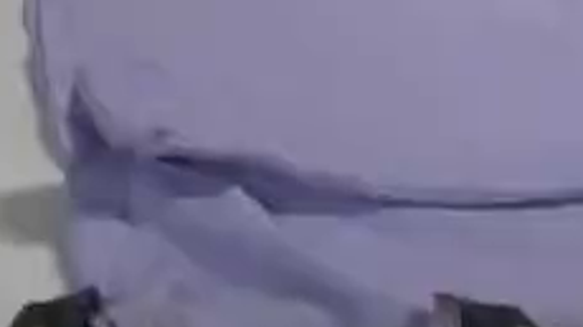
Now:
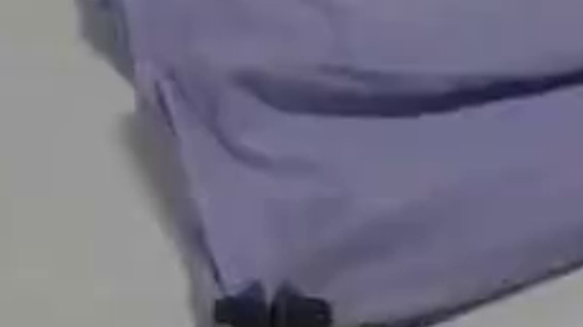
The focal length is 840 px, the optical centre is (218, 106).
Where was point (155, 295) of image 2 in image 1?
out of view
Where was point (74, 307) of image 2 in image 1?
out of view
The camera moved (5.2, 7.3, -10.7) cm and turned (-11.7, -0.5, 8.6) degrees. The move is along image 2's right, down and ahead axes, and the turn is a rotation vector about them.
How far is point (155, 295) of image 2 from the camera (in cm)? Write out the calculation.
Same point in image 1: out of view, so can't triangulate
Estimated depth ≈ 24.2 cm
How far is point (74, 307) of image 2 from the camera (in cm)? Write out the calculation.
Same point in image 1: out of view, so can't triangulate
Estimated depth ≈ 23.8 cm
